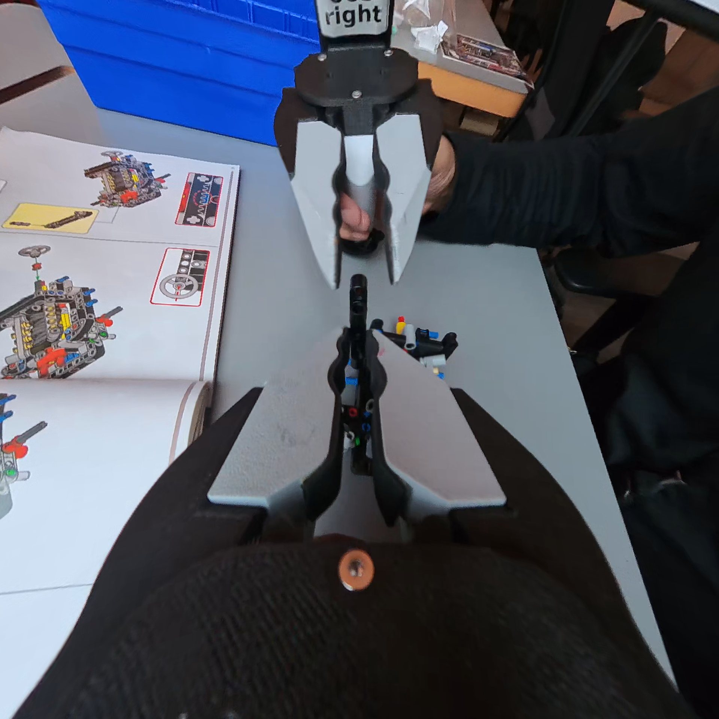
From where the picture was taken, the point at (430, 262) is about 0.30 meters away.
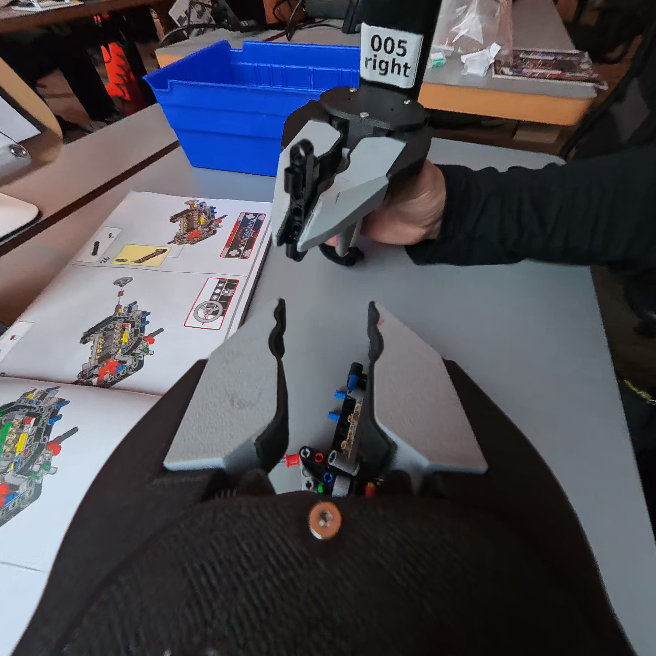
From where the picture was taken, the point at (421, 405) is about 0.08 meters away.
